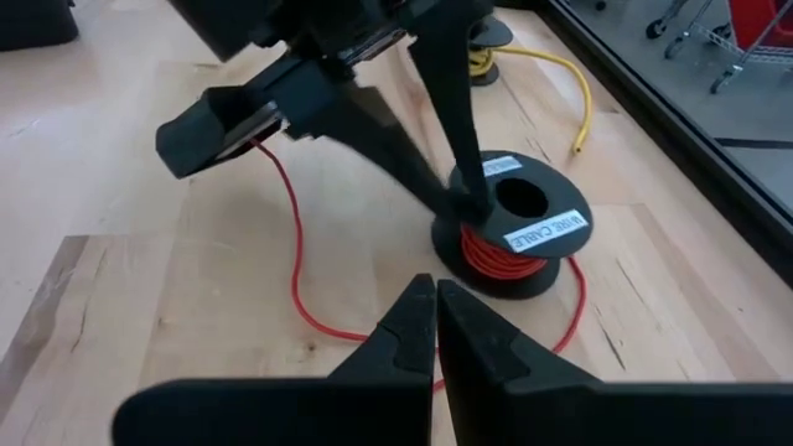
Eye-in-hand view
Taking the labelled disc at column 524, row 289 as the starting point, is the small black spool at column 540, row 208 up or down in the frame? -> up
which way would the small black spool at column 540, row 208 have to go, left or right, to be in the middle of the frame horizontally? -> left
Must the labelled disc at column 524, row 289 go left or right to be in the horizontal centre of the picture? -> left
